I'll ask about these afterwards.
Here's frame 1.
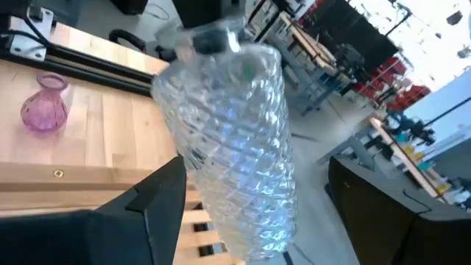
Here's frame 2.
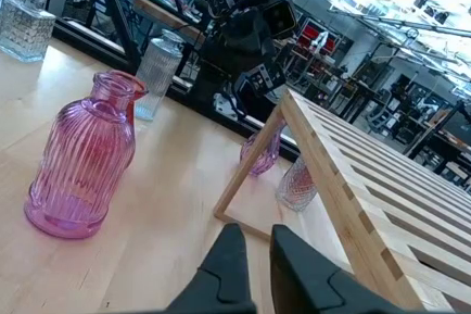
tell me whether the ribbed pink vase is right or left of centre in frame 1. Left.
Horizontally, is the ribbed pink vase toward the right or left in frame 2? Left.
